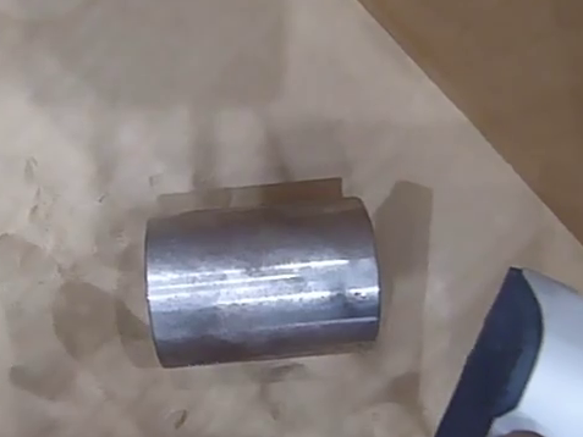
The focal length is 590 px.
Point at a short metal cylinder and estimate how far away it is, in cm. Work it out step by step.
Position in the image: (262, 277)
Edge pixels: (147, 292), (378, 271)
Span in the image = sqrt((378 - 147)**2 + (292 - 271)**2) = 232 px
Actual span ~ 5.1 cm
Depth = focal length * actual span / span in the image = 590 * 5.1 / 232 = 13.0 cm
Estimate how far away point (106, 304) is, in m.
0.167
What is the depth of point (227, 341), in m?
0.133
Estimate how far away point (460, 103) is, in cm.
15.1
